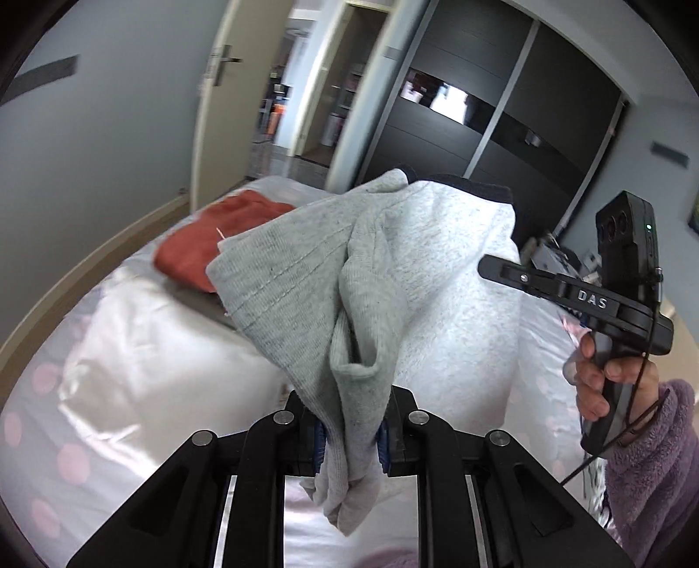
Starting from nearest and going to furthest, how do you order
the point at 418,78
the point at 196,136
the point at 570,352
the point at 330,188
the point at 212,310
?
the point at 212,310 → the point at 570,352 → the point at 196,136 → the point at 418,78 → the point at 330,188

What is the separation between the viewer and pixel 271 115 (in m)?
2.959

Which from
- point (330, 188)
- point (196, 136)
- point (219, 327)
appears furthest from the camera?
point (330, 188)

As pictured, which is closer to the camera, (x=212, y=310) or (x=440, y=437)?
(x=440, y=437)

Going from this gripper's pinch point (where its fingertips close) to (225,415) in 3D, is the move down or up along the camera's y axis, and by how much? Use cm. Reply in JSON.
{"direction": "down", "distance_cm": 9.7}

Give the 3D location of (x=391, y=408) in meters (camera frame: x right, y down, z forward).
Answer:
(0.013, 0.036, 0.080)

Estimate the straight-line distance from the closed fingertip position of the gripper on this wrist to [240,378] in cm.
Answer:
22.8

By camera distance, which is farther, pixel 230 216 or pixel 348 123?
pixel 348 123

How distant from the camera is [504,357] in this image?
175 millimetres

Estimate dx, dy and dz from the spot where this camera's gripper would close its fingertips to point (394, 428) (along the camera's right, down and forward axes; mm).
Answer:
(13, 4, -59)

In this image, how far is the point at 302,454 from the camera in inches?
2.50

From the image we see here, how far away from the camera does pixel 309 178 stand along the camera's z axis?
2422mm

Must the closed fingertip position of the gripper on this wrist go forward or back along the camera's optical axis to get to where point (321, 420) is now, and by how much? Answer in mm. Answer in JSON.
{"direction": "back", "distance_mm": 53}

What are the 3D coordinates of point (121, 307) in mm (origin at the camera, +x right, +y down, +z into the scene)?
(-294, 15, 254)

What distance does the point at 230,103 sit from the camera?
1204 mm

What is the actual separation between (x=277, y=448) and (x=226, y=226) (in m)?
0.464

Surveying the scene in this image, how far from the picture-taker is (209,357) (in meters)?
0.298

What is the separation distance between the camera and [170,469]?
0.045m

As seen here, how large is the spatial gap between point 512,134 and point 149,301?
215.6 centimetres

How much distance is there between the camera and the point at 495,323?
17.5 cm

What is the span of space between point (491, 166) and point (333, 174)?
1.174 m

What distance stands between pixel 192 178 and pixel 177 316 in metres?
1.437

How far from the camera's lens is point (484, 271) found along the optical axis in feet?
0.574

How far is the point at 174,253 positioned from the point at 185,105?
1.273 meters

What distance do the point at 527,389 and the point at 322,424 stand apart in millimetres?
797

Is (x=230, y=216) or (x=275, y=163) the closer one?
(x=230, y=216)

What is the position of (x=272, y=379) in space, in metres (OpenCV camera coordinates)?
(-0.101, 0.110, 0.334)
